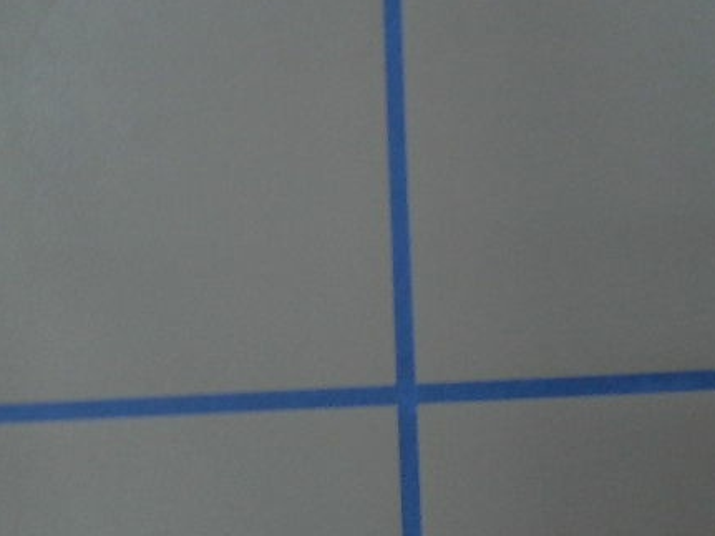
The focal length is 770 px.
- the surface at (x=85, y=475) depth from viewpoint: 15.9 in.
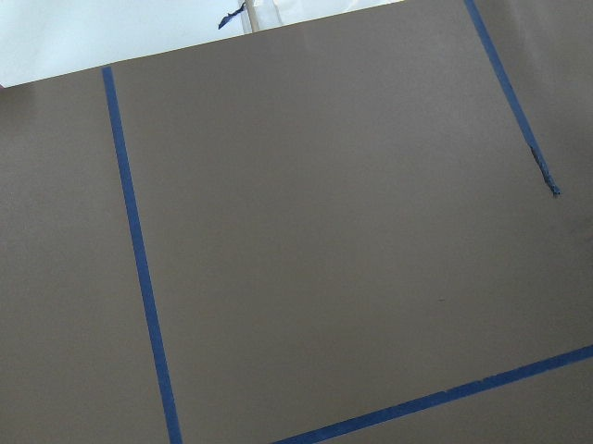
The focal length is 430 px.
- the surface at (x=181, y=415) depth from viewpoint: 14.6 in.
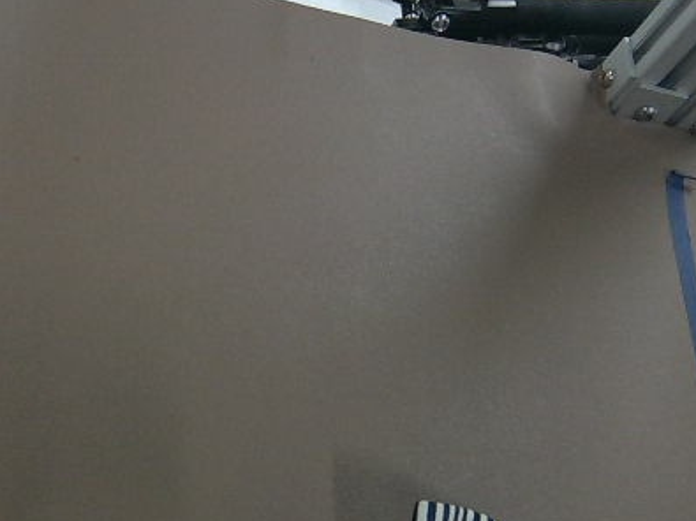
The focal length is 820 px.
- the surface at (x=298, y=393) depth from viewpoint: 11.7 in.
